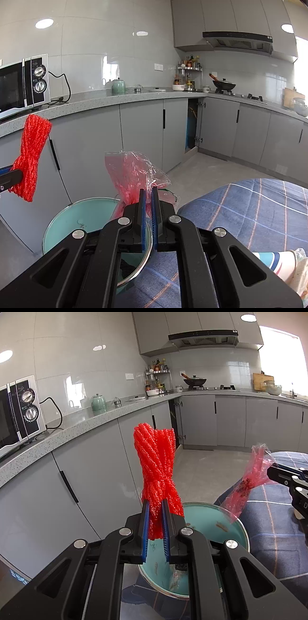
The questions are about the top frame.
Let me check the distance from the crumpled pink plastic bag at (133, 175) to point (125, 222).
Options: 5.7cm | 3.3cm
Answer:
5.7cm
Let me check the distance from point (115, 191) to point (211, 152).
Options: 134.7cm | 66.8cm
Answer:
134.7cm
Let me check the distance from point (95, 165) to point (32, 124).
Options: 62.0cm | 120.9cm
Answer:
62.0cm
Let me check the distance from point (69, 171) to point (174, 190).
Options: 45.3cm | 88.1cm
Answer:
88.1cm
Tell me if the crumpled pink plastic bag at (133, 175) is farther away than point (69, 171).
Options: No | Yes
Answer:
No
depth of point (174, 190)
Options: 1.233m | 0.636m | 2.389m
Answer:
1.233m
